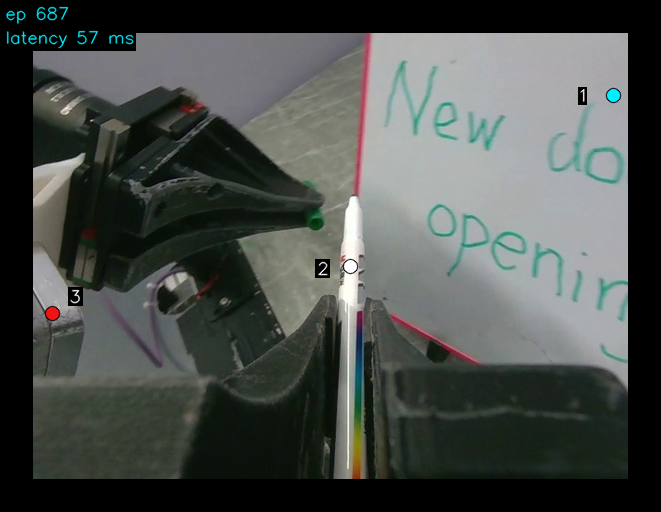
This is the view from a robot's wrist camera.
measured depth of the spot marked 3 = 12.6 cm
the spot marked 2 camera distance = 15.6 cm
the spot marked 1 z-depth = 22.9 cm
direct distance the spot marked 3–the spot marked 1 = 29.8 cm
